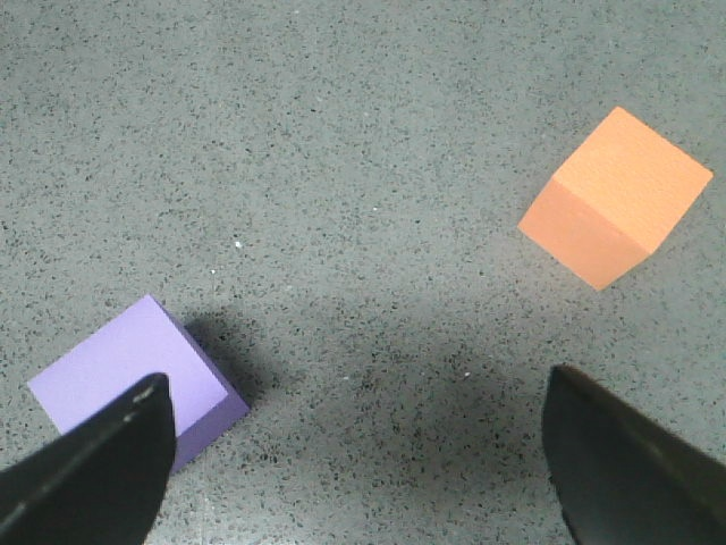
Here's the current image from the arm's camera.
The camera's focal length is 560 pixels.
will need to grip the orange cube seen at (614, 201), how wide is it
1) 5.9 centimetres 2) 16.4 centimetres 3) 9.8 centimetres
1) 5.9 centimetres
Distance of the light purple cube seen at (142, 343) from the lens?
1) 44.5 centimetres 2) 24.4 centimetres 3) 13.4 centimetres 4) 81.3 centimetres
2) 24.4 centimetres
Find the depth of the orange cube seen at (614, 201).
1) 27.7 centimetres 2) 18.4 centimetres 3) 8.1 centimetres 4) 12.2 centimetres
1) 27.7 centimetres
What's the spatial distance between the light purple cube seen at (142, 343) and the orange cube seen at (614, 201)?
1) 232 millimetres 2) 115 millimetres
1) 232 millimetres
